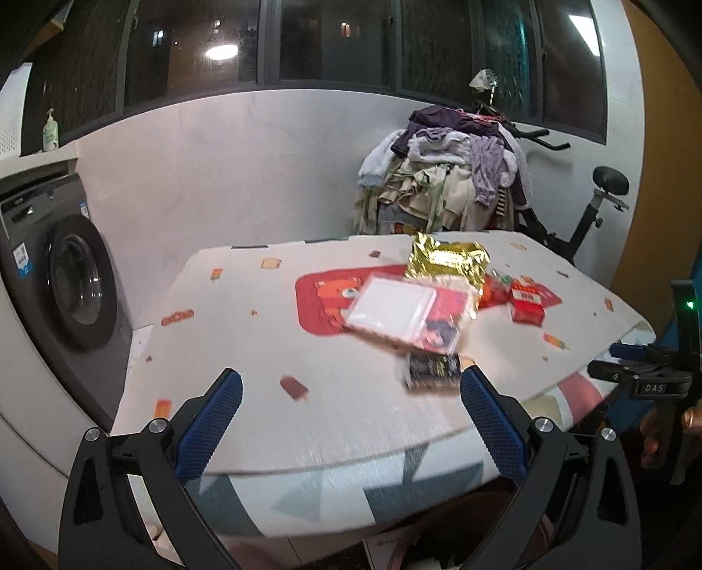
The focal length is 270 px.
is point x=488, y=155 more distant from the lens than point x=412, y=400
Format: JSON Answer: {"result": true}
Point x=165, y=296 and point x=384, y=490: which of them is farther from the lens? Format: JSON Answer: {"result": "point x=165, y=296"}
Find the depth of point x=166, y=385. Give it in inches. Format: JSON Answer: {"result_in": 10}
